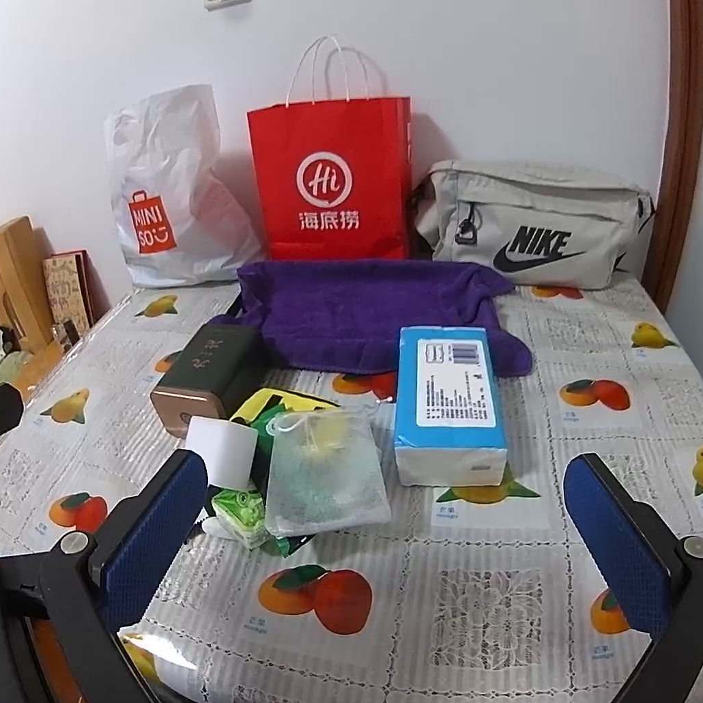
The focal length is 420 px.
If an opening were sized for the blue tissue pack but the Nike bag seen at (542, 224) needed to pass through, would it be too wide or too narrow?
Too narrow
Which one is the better candidate to be covered up by placing the other over it, the blue tissue pack or the Nike bag seen at (542, 224)?
The blue tissue pack
